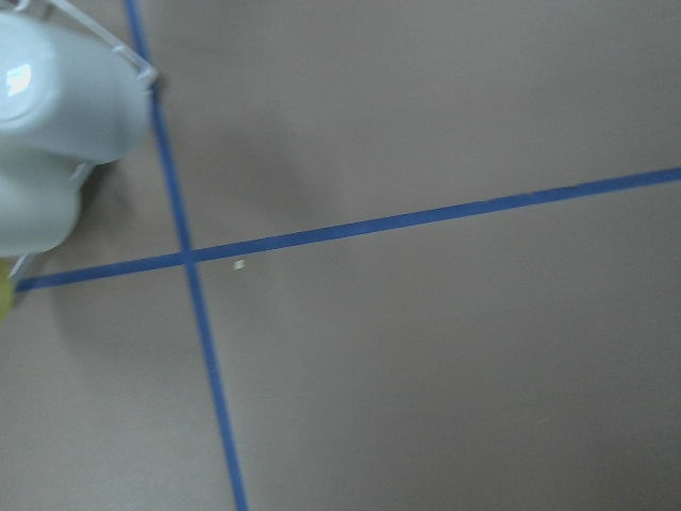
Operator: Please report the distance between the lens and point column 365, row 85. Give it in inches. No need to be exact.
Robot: Around 15 in.
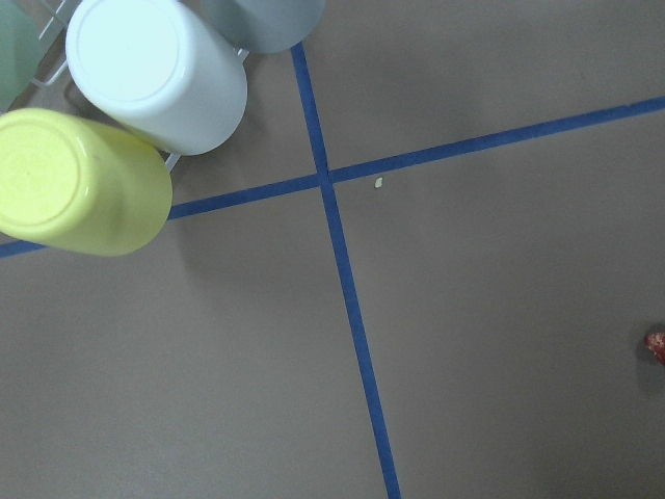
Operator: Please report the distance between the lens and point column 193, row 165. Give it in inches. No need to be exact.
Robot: Around 14 in.
